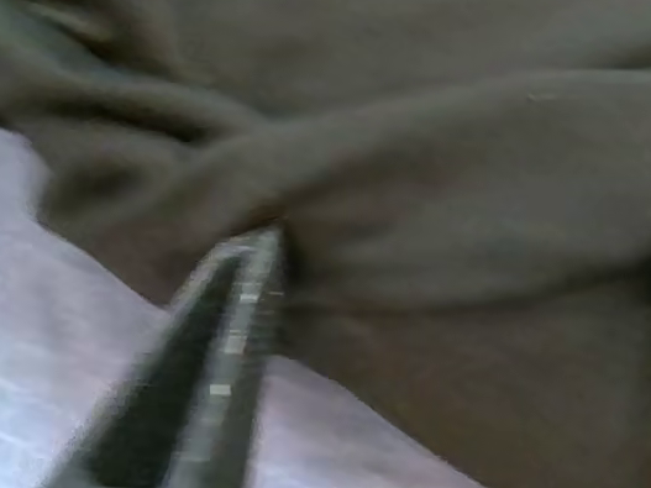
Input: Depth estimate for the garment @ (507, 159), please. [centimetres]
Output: That's 10.0 centimetres.
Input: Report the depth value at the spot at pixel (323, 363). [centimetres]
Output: Maybe 10.2 centimetres.
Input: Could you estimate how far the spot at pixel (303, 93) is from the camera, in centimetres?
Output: I'd estimate 10.8 centimetres.
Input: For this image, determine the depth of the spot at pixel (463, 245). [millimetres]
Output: Around 99 millimetres.
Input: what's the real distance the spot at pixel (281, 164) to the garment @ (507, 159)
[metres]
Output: Estimated: 0.028 metres.
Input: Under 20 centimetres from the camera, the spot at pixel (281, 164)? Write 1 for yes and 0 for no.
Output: 1
